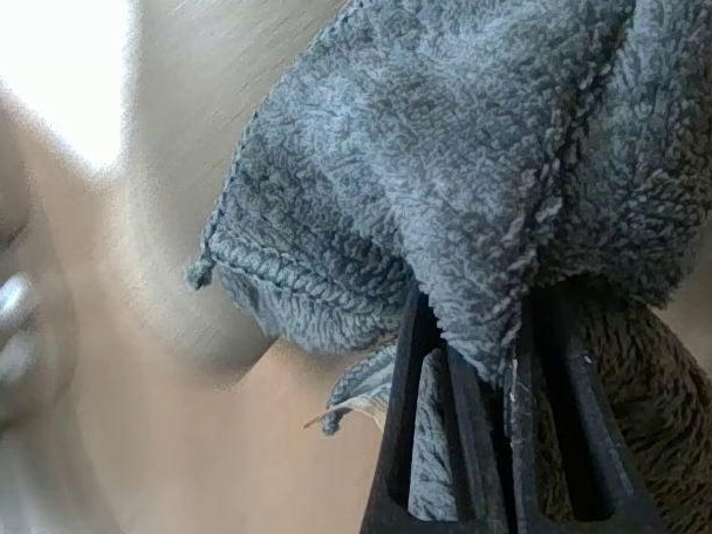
Measured from the camera, the cloth located at x=513, y=123 is 0.098 m away.
When pixel x=464, y=220 and pixel x=303, y=460 are compared by distance to the camera, the closer is pixel x=464, y=220.
The depth at pixel x=603, y=264 is 0.104 m.
Measured from the camera, pixel x=529, y=403 is 0.088 m away.
The direct distance between the cloth located at x=513, y=123 and pixel x=706, y=287 works out to 0.180 m.
The photo places pixel x=367, y=254 at a depth of 0.114 m.
The depth of pixel x=374, y=156 is 0.106 m.
